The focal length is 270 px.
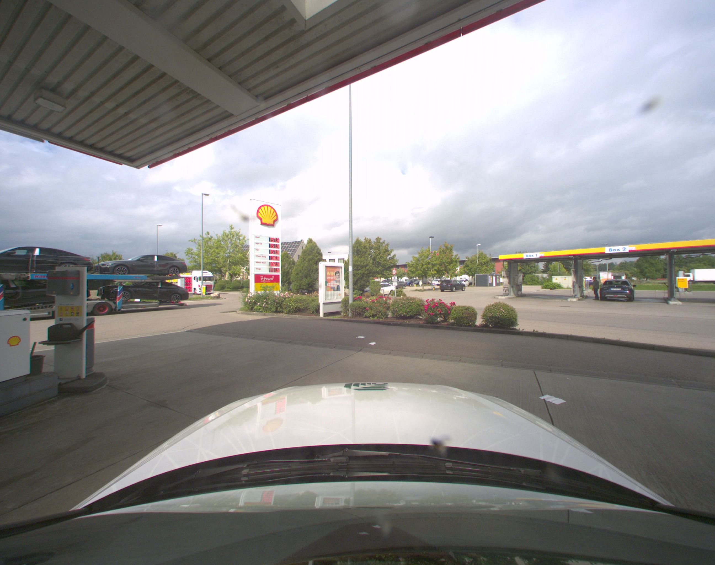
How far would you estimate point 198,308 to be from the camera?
19.5m

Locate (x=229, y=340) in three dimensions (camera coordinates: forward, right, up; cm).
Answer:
(798, -396, -174)

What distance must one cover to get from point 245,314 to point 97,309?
818 cm

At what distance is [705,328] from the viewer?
9.04m

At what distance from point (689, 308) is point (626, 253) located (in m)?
7.77

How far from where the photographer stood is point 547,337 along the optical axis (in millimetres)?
7188

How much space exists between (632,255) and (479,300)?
495 inches

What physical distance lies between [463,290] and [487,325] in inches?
1185

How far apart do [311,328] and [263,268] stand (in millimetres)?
9544

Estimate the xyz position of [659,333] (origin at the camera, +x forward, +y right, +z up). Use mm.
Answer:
(8418, 9342, -1641)

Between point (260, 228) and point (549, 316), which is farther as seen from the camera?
point (260, 228)

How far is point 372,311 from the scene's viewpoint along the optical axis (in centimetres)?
1147

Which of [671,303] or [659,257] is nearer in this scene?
[671,303]

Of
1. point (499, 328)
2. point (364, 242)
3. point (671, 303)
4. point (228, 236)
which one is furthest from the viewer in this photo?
point (228, 236)

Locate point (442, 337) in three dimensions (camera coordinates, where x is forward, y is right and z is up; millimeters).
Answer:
(7402, 2215, -1551)

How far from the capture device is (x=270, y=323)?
11.0 m

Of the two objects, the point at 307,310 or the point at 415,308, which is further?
the point at 307,310

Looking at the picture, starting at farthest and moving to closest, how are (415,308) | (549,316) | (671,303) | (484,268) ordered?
(484,268) > (671,303) > (549,316) > (415,308)

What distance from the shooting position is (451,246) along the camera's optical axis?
4218cm

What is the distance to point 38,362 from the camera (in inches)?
142

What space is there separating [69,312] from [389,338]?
6323 millimetres

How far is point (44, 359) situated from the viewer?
371 cm

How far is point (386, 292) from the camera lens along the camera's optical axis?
29883 millimetres
